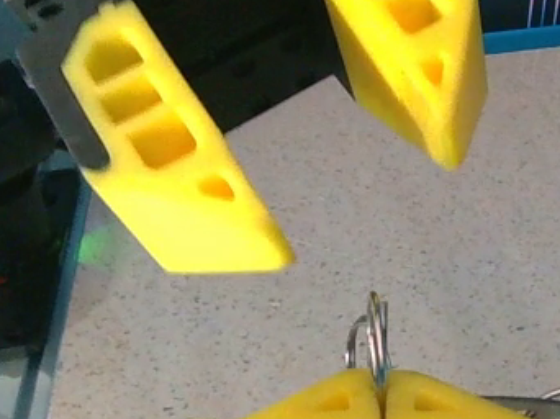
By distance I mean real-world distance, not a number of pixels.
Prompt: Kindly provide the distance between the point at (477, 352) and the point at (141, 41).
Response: 33.5 centimeters

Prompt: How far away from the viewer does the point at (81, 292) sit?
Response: 48.6 centimeters

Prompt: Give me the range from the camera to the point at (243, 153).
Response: 60.7 centimeters

